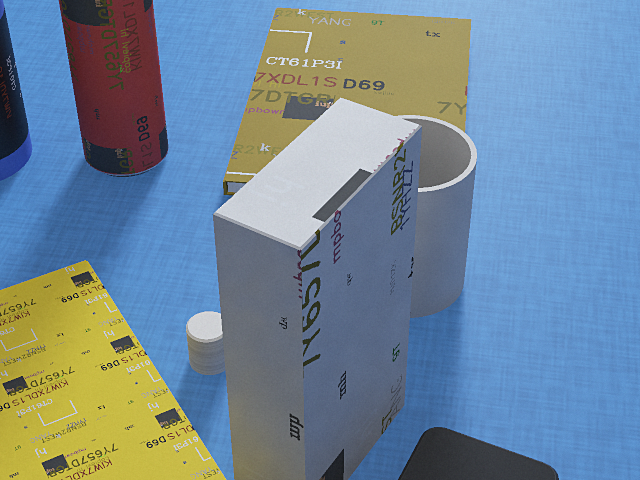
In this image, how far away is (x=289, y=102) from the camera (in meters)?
0.779

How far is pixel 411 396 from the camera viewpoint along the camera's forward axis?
0.598 m

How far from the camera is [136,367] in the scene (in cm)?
59.4

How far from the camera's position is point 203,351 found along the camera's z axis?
0.596m

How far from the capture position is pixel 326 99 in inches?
30.75

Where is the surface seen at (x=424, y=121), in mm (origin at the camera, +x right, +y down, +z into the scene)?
(56, -63, 632)

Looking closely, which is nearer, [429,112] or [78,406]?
[78,406]

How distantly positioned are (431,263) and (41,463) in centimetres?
22.0

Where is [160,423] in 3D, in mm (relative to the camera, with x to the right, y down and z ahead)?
(-76, 88, 566)

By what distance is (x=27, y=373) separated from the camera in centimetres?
59.1

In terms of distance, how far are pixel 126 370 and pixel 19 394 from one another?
53 mm

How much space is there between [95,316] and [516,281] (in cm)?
23.2

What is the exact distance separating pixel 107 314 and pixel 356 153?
21.4 cm

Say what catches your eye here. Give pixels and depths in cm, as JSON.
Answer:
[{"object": "box", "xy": [319, 295], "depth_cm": 45.1}]

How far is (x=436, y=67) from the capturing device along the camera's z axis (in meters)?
0.810

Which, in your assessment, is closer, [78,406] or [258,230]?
[258,230]

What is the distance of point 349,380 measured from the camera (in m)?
0.512
